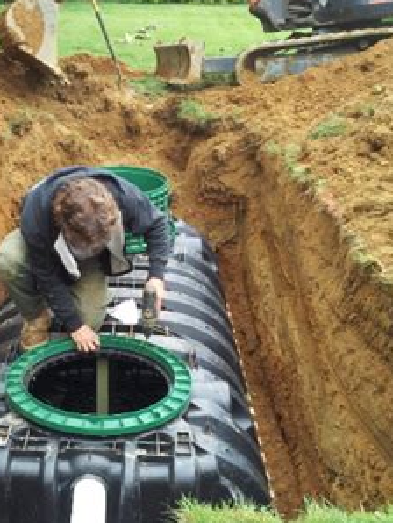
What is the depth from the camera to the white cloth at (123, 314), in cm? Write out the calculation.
Opposite edges: (107, 312), (140, 312)
Real size across the line of sight ≈ 23.1 cm
Apparent size = 140 − 107 = 33 px
Focal length ≈ 740 px
Depth = focal length × real size / apparent size = 740 × 23.1 / 33 = 518.0 cm
